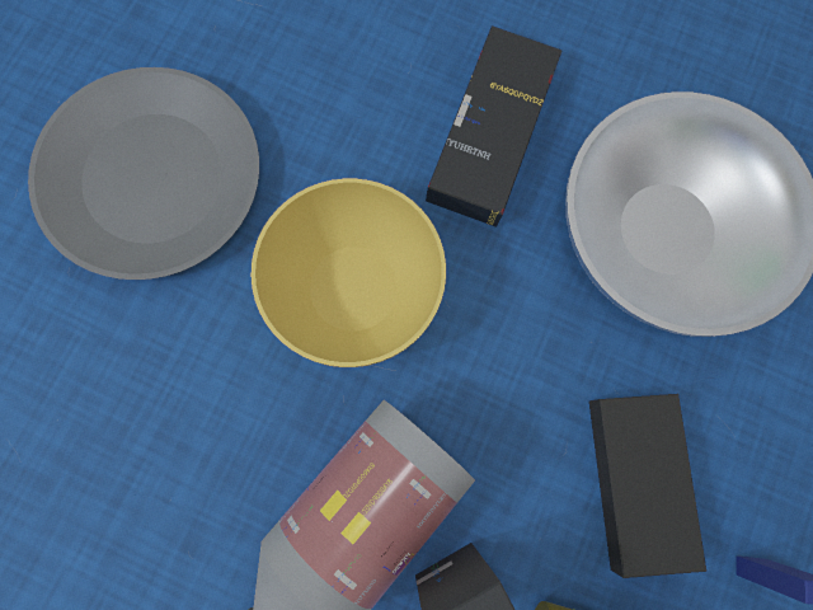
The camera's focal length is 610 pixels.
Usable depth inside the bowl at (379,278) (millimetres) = 45
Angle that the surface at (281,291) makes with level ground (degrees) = 54
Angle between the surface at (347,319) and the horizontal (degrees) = 0
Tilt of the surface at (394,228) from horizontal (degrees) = 54
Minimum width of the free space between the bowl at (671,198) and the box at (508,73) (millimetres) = 30
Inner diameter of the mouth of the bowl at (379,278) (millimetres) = 103
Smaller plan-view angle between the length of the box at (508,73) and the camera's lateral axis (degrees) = 69
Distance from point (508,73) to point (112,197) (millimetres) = 266
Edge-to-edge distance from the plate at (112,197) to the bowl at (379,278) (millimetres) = 30
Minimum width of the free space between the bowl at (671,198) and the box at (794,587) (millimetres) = 126
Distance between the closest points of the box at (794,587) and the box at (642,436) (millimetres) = 27
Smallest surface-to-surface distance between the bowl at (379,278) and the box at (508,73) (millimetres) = 24
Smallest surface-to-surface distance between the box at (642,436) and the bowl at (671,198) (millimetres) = 35
